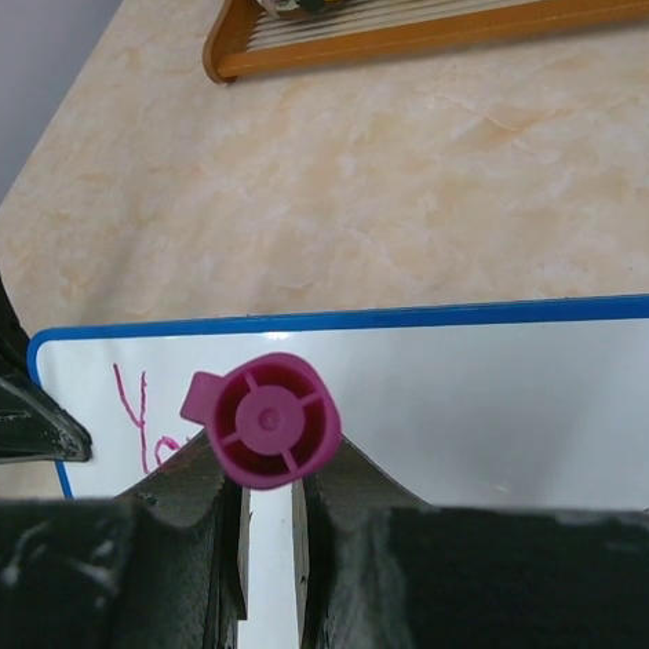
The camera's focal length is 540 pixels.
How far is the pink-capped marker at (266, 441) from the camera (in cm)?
7.7
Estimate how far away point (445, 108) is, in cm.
38.9
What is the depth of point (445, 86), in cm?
39.7
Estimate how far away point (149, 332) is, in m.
0.215
